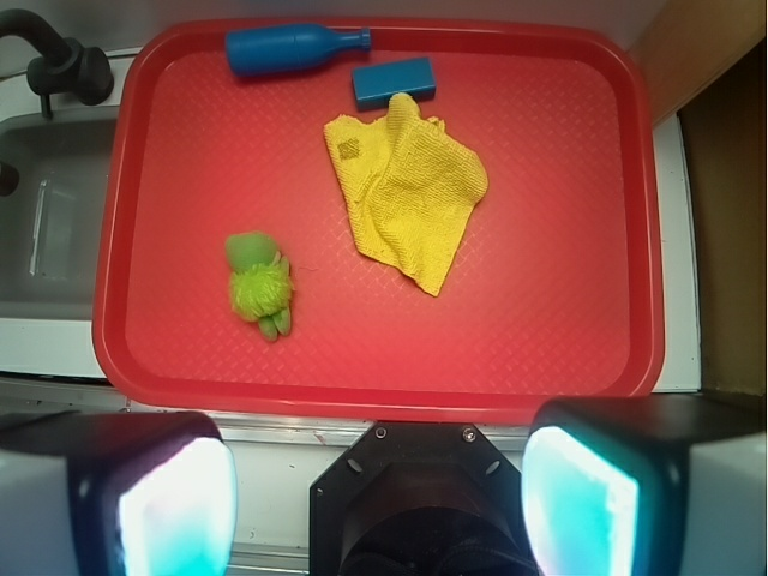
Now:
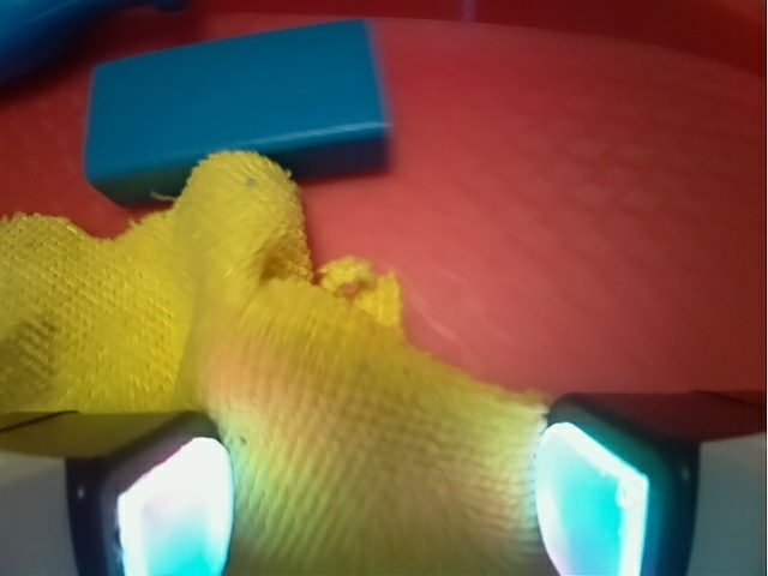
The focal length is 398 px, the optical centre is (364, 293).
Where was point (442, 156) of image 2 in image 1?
[447, 97]
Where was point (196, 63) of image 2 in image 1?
[379, 73]
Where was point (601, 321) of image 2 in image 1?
[492, 138]
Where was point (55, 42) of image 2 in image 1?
[323, 62]
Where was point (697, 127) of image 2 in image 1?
[526, 83]
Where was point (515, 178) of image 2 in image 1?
[467, 102]
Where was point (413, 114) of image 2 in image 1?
[438, 85]
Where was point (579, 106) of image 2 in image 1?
[486, 80]
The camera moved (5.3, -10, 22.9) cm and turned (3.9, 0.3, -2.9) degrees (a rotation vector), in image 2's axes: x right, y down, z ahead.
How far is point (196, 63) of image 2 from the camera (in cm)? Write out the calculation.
Match in image 1: (379, 73)
Lens distortion: too large to triangulate
Estimated depth: about 8.0 cm
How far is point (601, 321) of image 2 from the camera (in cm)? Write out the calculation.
Match in image 1: (492, 138)
Lens distortion: small
With the camera's turn undone = (492, 138) rotated by (-3.9, -0.3, 2.9) degrees = (494, 175)
Disparity in y = 175 - 321 = -146 px
Pixels from centre = 175 - 293 = -118 px
Depth = (focal length * move down - pixels from centre * move ahead) / disparity = (398 * (-10) - (-118) * 22.9) / (-146) = (-3980 - (-2702.2)) / (-146) = -1277.8 / (-146) = 8.8 cm
